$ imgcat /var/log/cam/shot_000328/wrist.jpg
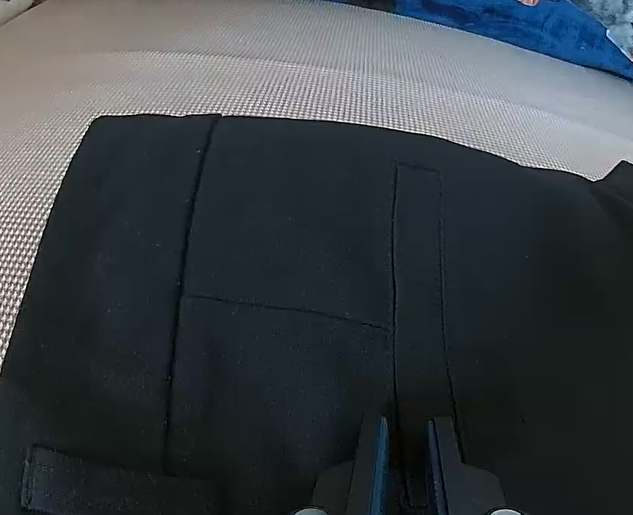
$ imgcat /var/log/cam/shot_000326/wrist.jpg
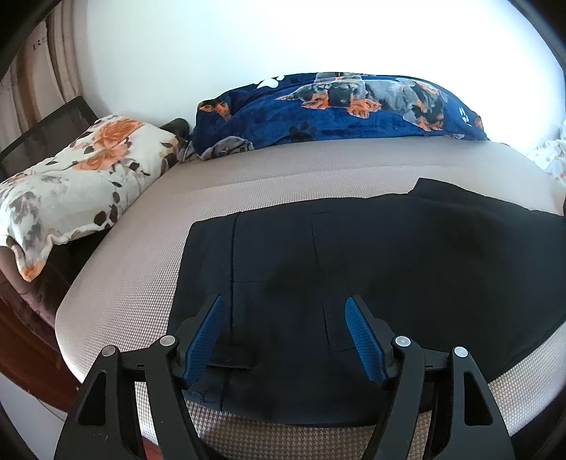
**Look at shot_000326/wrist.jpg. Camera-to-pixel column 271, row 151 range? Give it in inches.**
It's 17.1 inches away.

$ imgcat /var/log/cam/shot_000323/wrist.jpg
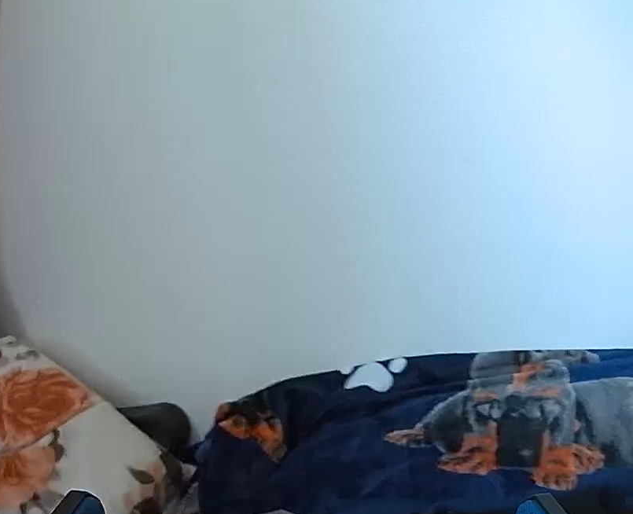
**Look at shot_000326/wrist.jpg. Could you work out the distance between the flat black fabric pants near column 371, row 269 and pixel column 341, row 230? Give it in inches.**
About 1.6 inches apart.

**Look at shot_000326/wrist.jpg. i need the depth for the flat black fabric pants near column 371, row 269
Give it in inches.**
It's roughly 5.9 inches from the lens.

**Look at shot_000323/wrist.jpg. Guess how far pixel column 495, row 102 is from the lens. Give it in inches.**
About 22.8 inches from the camera.

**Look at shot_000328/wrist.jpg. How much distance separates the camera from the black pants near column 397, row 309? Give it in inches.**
The depth is 5.4 inches.

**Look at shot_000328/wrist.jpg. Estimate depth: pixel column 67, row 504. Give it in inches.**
Pixel column 67, row 504 sits about 3.3 inches away.

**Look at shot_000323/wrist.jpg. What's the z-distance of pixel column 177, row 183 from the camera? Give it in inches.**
Looks like 26.4 inches.

